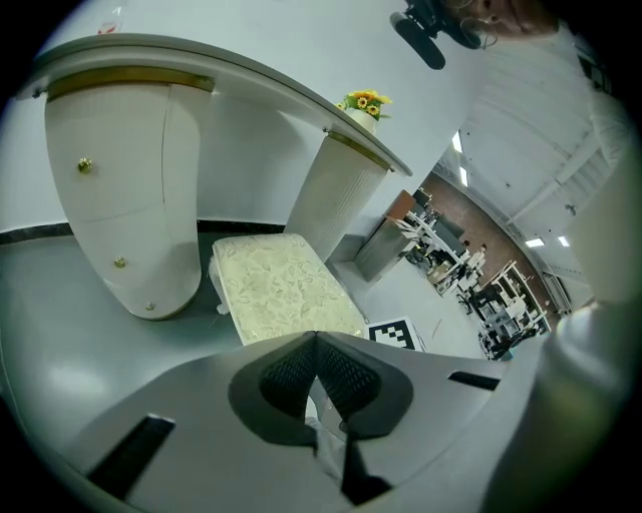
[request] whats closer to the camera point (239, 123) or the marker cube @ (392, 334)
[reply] marker cube @ (392, 334)
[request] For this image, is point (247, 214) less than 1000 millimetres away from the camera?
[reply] yep
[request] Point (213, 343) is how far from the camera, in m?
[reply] 0.449
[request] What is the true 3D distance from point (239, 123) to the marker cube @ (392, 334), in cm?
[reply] 87.7
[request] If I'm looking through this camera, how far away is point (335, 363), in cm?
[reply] 7.9
